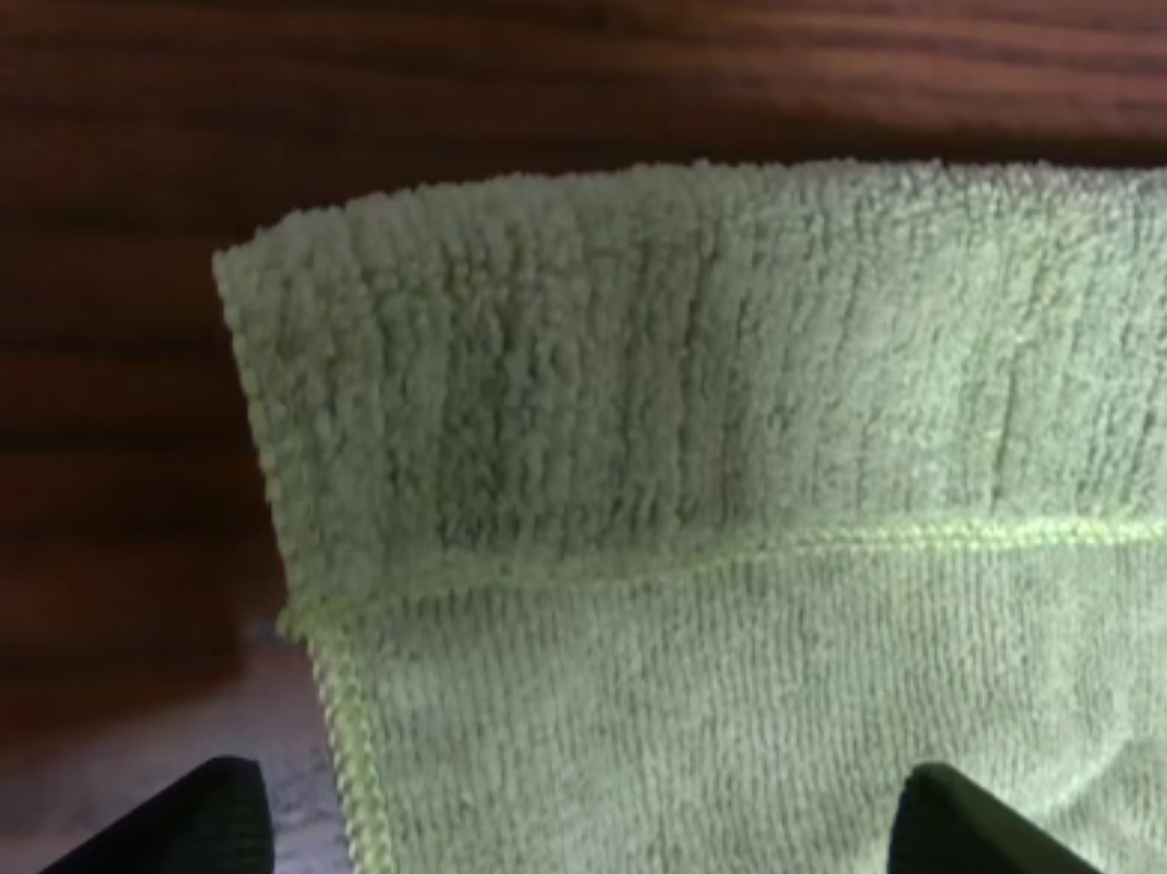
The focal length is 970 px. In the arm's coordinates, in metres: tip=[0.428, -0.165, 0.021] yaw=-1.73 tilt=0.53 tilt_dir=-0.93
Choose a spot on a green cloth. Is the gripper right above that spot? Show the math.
Green cloth: pixel (819, 475)
Where the gripper would land: (482, 722)
Gap right in the picture ≈ 0.042 m
Gap up in the picture ≈ 0.030 m
Picture right, in the arm's axes = (cos(yaw), sin(yaw)) = (cos(-1.73), sin(-1.73)) = (-0.159, -0.987)
Picture up, in the arm's axes = (-sin(yaw), cos(yaw)) = (0.987, -0.159)
Move = gap right * picture right + gap up * picture up = 0.042 * (-0.159, -0.987) + 0.030 * (0.987, -0.159) = (0.023, -0.046) m
New position = tip + move = (0.428, -0.165) + (0.023, -0.046) = (0.451, -0.211) m
Distance to move = sqrt(0.023^2 + (-0.046)^2) = 0.051 m
Lined up (within 0.02 m)? 0.051 >= 0.02, so no
